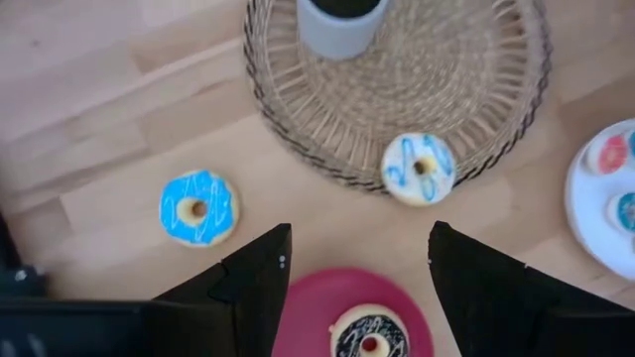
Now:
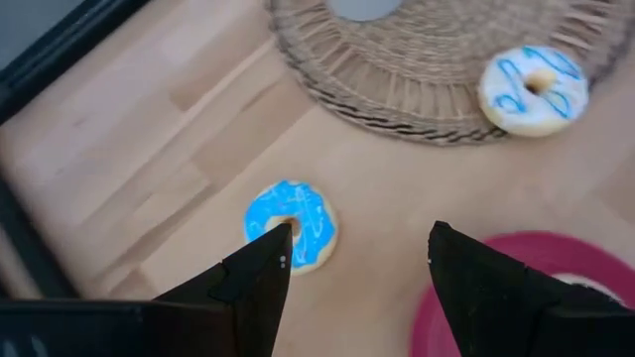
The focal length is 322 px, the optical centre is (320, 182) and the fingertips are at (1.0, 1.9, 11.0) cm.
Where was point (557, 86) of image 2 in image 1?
[433, 174]
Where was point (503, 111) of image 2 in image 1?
[389, 179]
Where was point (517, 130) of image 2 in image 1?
[395, 195]
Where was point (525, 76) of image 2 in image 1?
[417, 157]
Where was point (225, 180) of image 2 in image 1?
[159, 150]
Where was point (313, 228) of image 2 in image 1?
[215, 217]
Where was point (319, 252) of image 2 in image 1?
[214, 237]
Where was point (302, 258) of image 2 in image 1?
[199, 237]
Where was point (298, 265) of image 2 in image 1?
[194, 241]
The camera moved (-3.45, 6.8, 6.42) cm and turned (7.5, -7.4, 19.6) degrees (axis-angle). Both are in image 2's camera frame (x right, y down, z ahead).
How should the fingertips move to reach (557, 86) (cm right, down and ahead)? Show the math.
Match in image 1: (433, 174)
Lens distortion: small
Corrected for the turn = (433, 174) rotated by (-7.5, 7.4, -19.6) degrees = (478, 169)
Parallax in y = 169 - 86 = 83 px
Pixels from centre = 169 - 182 = -13 px
Depth = (focal length · move down - pixels from centre · move ahead) / parallax = (322 · 6.8 - (-13) · 6.42) / 83 = (2189.6 - (-83.46)) / 83 = 2273.06 / 83 = 27.4 cm
Right of the camera ≈ 20.5 cm
Down from the camera ≈ -8.2 cm
From the fingertips = (right, down, depth) - fingertips = (20.5, -8.2, 27.4) - (1.0, 1.9, 11.0) = (19.5, -10.1, 16.4) cm
If I closed now, would that point be between the fingertips? no
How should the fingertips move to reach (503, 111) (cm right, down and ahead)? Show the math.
Match in image 1: (389, 179)
Lens distortion: small
Corrected for the turn = (389, 179) rotated by (-7.5, 7.4, -19.6) degrees = (435, 190)
Parallax in y = 190 - 111 = 79 px
Pixels from centre = 190 - 182 = 8 px
Depth = (focal length · move down - pixels from centre · move ahead) / parallax = (322 · 6.8 - 8 · 6.42) / 79 = (2189.6 - 51.36) / 79 = 2138.24 / 79 = 27.1 cm
Right of the camera ≈ 15.6 cm
Down from the camera ≈ -6.0 cm
From the fingertips = (right, down, depth) - fingertips = (15.6, -6.0, 27.1) - (1.0, 1.9, 11.0) = (14.6, -7.9, 16.1) cm
If I closed now, would that point be between the fingertips? no
